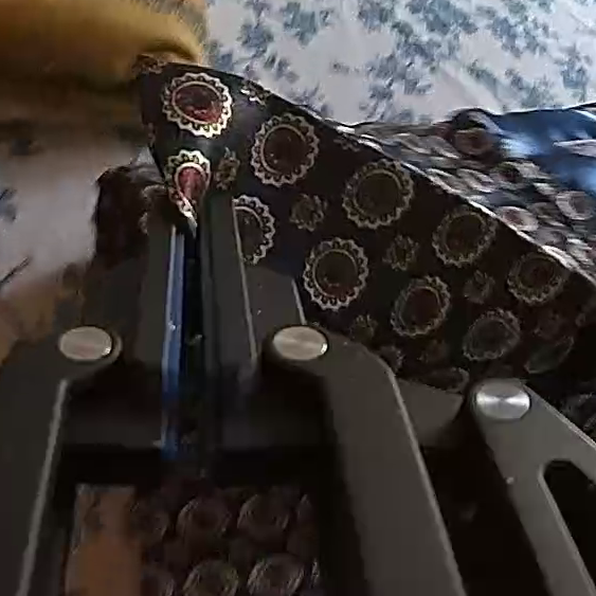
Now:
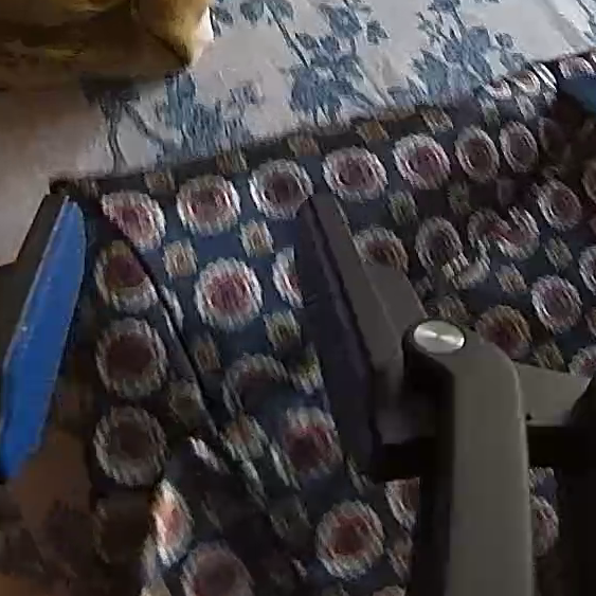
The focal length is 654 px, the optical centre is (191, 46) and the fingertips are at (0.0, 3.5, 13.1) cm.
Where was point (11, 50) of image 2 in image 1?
[70, 98]
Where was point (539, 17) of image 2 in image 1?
[458, 104]
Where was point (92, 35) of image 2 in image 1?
[124, 94]
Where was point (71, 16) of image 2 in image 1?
[111, 80]
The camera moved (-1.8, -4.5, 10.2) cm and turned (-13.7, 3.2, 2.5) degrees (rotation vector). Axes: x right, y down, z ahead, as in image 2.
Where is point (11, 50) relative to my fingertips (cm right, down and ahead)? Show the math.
Match in image 1: (70, 98)
Lens distortion: small
With the camera's turn undone = (70, 98) rotated by (13.7, -3.2, -2.5) degrees = (29, -53)
Parallax in y = -53 - 50 = -103 px
Pixels from centre = -53 - 46 = -99 px
Depth = (focal length × move down - pixels from centre × move ahead) / parallax = (654 × (-4.5) - (-99) × 10.2) / (-103) = (-2943 - (-1009.8)) / (-103) = -1933.2 / (-103) = 18.8 cm
Right of the camera ≈ -5.3 cm
Down from the camera ≈ 0.1 cm
Offset = (right, down, depth) - fingertips = (-5.3, 0.1, 18.8) - (0.0, 3.5, 13.1) = (-5.3, -3.4, 5.7) cm
Would the fingertips close on that exact spot? no
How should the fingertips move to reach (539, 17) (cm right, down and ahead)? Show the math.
Match in image 1: (458, 104)
Lens distortion: too large to triangulate
Estimated depth ≈ 25.4 cm
Right of the camera ≈ 15.1 cm
Down from the camera ≈ -1.2 cm
Offset = (right, down, depth) - fingertips = (15.1, -1.2, 25.4) - (0.0, 3.5, 13.1) = (15.1, -4.7, 12.3) cm
Would the fingertips close on that exact spot? no
